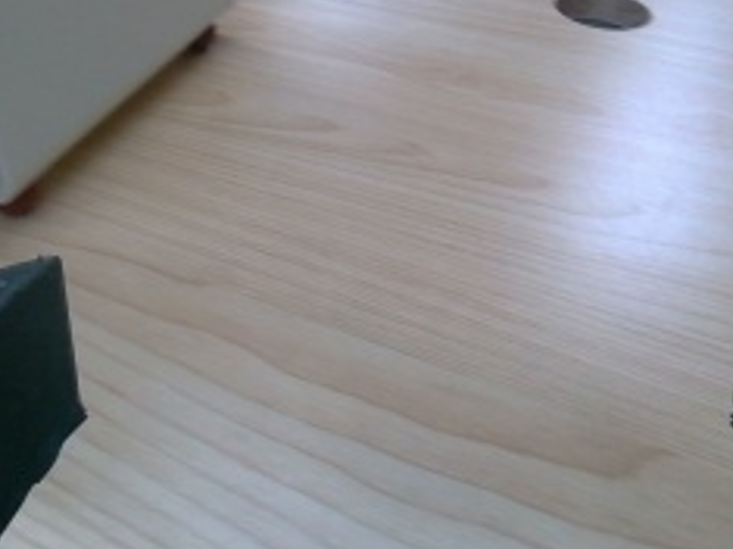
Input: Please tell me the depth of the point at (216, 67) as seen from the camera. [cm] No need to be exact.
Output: 30 centimetres
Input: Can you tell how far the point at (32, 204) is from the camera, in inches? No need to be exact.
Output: 9 inches
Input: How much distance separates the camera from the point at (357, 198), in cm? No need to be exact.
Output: 24 centimetres
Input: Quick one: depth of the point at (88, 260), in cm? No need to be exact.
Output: 21 centimetres
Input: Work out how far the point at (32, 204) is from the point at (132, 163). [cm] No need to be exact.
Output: 4 centimetres
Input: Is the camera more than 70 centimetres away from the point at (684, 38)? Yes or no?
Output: no
